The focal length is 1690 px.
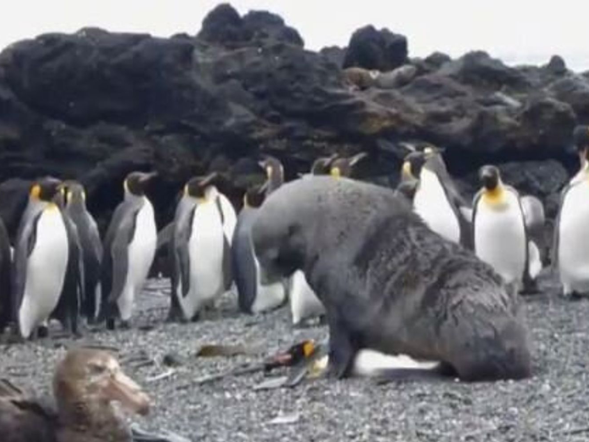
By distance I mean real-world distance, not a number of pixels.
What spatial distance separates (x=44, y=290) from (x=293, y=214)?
3847 mm

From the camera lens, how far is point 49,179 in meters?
13.2

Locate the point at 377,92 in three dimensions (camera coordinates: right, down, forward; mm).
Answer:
(1023, -1573, 20734)

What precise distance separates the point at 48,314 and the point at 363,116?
24.1 feet

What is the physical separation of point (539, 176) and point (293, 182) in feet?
33.5

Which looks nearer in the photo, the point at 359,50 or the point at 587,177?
the point at 587,177

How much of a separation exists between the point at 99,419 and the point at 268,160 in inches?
435

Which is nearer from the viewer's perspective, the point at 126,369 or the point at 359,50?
the point at 126,369

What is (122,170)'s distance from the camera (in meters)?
19.4

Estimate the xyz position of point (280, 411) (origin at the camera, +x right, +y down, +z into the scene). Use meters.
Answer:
(-0.07, 0.92, 8.14)

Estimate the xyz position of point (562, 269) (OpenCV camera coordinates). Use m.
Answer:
(2.21, 0.40, 13.93)

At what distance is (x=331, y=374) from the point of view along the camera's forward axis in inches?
358

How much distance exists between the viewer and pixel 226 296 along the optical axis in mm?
15937

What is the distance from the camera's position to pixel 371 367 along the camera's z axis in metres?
9.03

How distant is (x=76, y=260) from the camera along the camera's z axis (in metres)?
13.1

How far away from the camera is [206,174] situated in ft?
64.0

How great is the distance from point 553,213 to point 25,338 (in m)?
8.09

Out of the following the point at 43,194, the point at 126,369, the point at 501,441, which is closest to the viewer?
the point at 501,441

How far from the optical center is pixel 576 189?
1390 centimetres

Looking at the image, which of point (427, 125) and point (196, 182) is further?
point (427, 125)

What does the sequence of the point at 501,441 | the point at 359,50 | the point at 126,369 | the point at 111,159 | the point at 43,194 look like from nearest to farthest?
the point at 501,441
the point at 126,369
the point at 43,194
the point at 111,159
the point at 359,50

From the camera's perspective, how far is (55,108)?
1979cm

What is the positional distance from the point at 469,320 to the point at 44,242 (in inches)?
194
